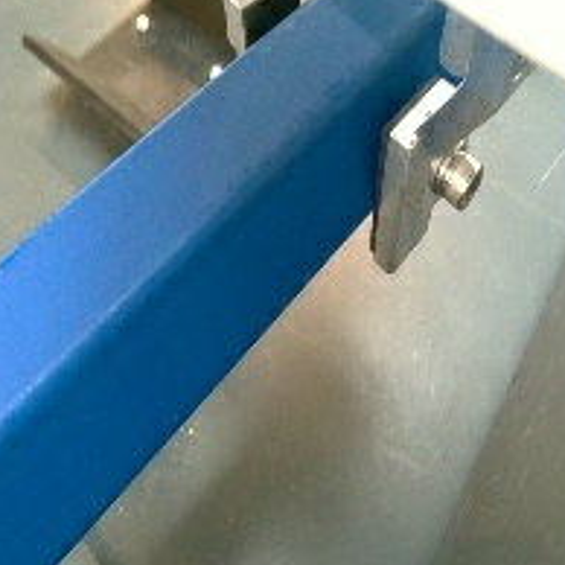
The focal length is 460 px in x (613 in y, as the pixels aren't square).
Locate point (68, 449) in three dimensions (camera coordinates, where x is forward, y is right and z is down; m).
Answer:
(0.092, -0.042, 0.025)

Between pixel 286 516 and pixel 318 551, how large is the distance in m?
0.017

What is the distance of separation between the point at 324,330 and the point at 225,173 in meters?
0.144

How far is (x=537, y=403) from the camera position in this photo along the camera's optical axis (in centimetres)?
19.0

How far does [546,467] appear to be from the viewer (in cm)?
16.9

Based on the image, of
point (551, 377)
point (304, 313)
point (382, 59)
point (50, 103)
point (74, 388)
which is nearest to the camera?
point (74, 388)

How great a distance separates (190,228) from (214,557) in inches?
5.45

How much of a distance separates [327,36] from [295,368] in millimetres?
138

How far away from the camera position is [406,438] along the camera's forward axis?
20.9 centimetres

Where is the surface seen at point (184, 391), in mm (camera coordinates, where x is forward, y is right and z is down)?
(107, -22, 19)

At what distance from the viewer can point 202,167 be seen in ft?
0.331

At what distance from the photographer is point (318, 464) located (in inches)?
8.17

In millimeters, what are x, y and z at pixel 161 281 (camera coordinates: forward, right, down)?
(92, -24, 0)

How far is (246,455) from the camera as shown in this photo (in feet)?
0.695

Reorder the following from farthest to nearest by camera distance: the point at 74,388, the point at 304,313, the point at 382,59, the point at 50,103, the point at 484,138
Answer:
the point at 50,103 → the point at 484,138 → the point at 304,313 → the point at 382,59 → the point at 74,388

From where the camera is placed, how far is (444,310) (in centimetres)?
23.5

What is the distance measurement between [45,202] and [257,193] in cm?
23.3

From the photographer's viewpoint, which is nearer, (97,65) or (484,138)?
(484,138)

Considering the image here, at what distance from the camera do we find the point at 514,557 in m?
0.157

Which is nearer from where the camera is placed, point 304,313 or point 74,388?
point 74,388

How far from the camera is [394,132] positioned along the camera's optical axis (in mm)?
103

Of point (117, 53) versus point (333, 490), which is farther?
point (117, 53)

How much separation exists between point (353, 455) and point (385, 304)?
0.063m
